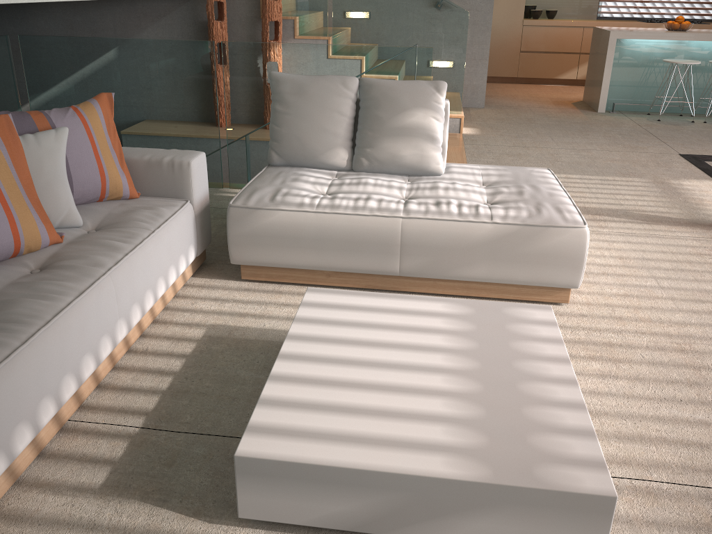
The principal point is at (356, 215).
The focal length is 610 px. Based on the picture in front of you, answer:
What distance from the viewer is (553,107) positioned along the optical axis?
24.0 feet

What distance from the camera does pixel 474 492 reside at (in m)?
1.44

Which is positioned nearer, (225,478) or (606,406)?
(225,478)

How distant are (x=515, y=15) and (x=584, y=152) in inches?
162

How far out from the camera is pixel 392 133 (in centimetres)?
318

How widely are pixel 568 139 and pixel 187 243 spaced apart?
418 cm

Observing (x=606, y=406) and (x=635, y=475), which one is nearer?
(x=635, y=475)

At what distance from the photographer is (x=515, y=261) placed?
2.65 metres

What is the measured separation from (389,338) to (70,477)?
1.01 meters

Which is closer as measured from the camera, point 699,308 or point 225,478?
point 225,478

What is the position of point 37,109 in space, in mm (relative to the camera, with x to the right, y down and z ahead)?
(-2177, -723, 4195)

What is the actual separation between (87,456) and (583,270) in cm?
200

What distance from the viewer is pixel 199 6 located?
5.82m

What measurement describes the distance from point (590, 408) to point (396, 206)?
3.72ft

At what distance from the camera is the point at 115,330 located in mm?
2137

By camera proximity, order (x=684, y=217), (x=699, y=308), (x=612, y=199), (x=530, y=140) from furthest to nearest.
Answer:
(x=530, y=140), (x=612, y=199), (x=684, y=217), (x=699, y=308)

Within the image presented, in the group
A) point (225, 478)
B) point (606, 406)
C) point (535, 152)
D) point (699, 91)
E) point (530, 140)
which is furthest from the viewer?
point (699, 91)

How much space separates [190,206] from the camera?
9.14 ft

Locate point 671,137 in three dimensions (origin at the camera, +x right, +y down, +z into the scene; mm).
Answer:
(3045, -754, 5933)

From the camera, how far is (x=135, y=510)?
1.64m

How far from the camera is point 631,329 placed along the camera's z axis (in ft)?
8.40

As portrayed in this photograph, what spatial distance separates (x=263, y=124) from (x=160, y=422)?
2412 mm

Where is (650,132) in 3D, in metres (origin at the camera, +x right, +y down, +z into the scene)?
(2.93, -0.83, 6.12)
